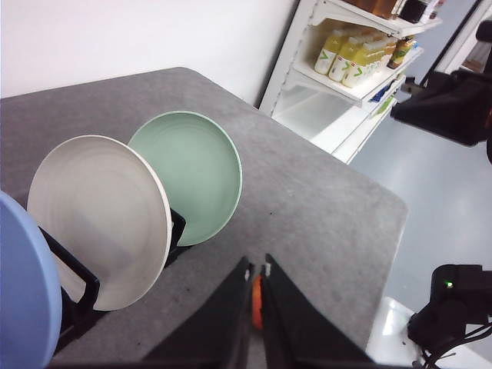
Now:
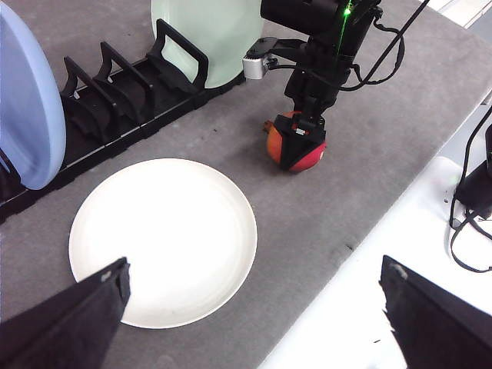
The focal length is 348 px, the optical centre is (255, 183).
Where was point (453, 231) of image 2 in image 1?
out of view
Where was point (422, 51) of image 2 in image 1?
[346, 198]
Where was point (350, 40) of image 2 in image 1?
moved
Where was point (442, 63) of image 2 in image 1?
[363, 209]
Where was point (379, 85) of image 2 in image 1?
[322, 231]
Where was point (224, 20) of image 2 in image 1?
[197, 183]
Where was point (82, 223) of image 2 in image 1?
out of view
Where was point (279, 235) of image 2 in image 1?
out of view
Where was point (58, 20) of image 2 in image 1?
[6, 173]
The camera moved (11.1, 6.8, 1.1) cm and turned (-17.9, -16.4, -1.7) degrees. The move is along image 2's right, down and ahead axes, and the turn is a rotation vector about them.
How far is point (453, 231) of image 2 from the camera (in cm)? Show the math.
In image 1: out of view, so can't triangulate
Depth by eye: about 49.1 cm
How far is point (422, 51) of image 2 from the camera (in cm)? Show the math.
In image 1: (346, 198)
Lens distortion: small
With the camera's turn undone = (346, 198) rotated by (17.9, 16.4, 1.7) degrees = (473, 86)
Shift in x = 473 - 422 = 51 px
Pixels from centre = 473 - 255 = 218 px
Depth = (focal length * move right - pixels from centre * move ahead) / shift = (348 * 11.1 - 218 * 1.1) / 51 = (3862.8 - 239.8) / 51 = 3623 / 51 = 71.0 cm
